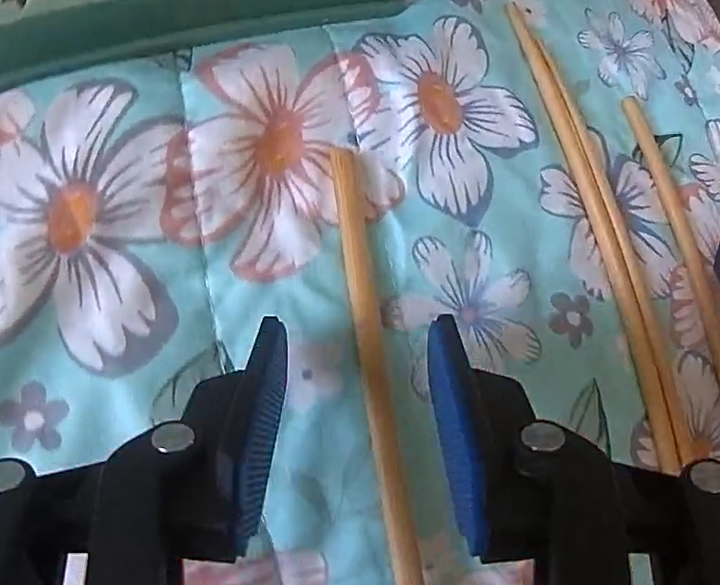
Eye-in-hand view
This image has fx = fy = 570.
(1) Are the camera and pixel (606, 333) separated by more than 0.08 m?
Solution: Yes.
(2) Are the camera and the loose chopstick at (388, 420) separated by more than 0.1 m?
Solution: Yes.
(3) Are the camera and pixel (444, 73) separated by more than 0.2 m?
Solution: No.
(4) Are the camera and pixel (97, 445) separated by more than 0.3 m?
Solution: No.
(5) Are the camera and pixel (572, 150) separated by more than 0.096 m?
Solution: Yes.
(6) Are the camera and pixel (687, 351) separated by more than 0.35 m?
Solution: No.
